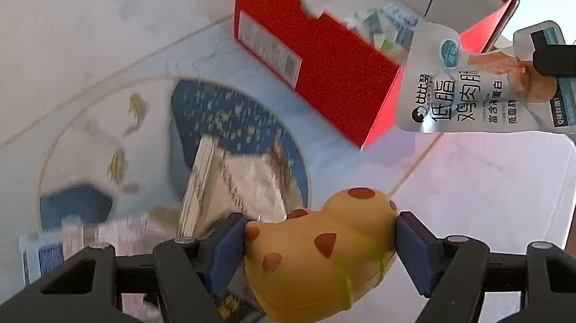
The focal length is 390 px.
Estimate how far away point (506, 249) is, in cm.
33.8
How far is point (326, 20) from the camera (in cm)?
33.0
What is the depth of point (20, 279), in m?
0.23
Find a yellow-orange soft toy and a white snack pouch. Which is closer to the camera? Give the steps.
Yellow-orange soft toy: pixel (308, 265), depth ≈ 12.8 cm
White snack pouch: pixel (449, 90), depth ≈ 21.9 cm
Compare the depths: 12.8 < 21.9
Answer: yellow-orange soft toy
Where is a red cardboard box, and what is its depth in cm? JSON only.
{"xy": [291, 27], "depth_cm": 36.7}
